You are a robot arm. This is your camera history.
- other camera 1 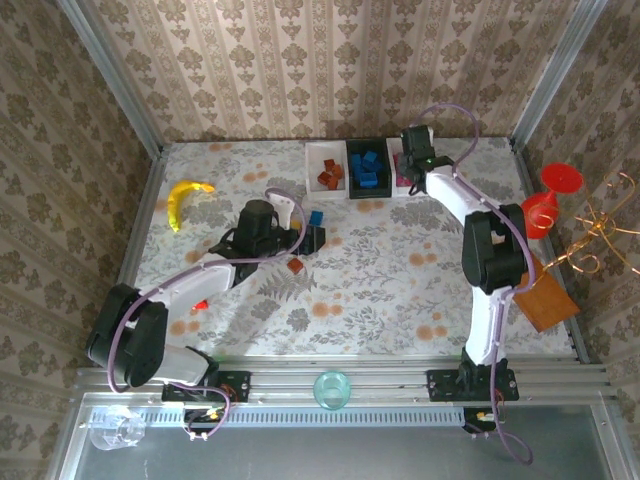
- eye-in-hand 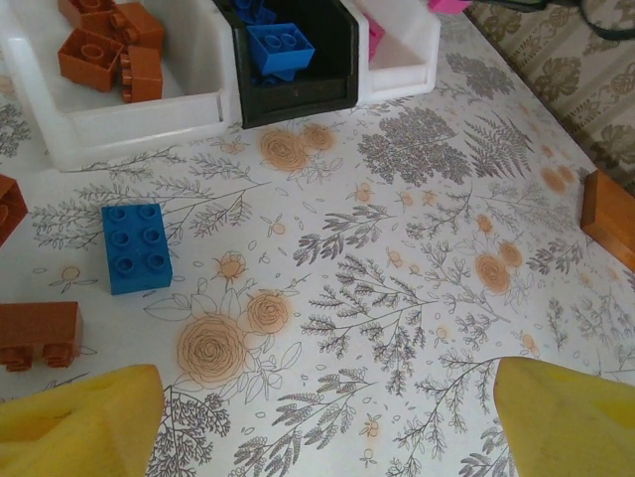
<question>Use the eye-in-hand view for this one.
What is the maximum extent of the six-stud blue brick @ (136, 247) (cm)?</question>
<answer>5.0 cm</answer>
